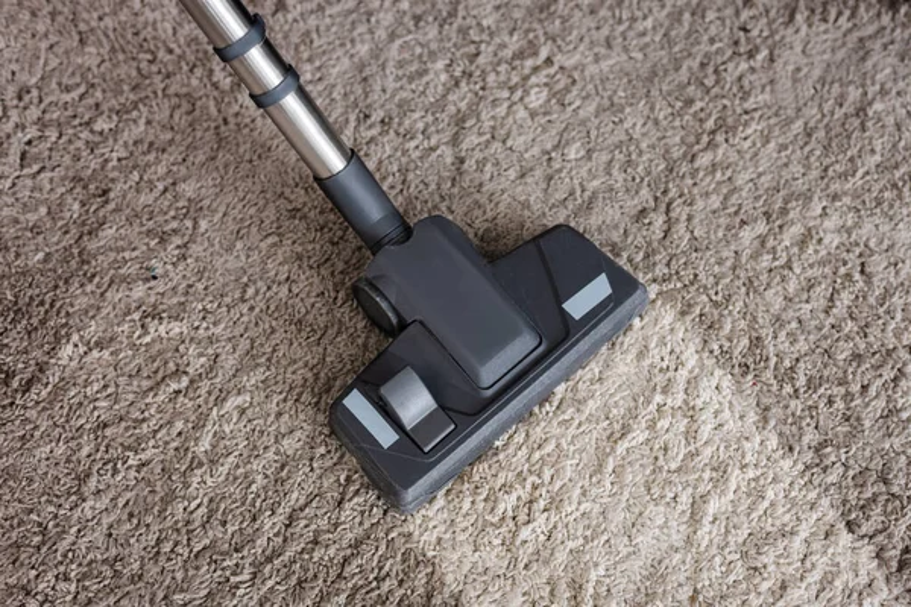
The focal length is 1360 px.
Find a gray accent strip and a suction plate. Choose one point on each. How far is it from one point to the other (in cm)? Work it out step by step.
Gray accent strip: at (371, 419), depth ≈ 105.1 cm
Suction plate: at (466, 381), depth ≈ 105.7 cm
Offset across the image ≈ 8.0 cm
Depth offset = 105.7 - 105.1 = 0.6 cm
Total distance = √(offset across the image² + depth offset²) = √(8.0² + 0.6²) = 8.0 cm
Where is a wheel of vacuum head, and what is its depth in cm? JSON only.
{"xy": [377, 307], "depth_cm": 109.4}
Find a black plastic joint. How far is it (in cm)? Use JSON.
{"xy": [365, 205], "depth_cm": 109.0}
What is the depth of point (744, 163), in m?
1.21
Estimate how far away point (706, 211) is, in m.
1.19
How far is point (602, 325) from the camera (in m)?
1.08
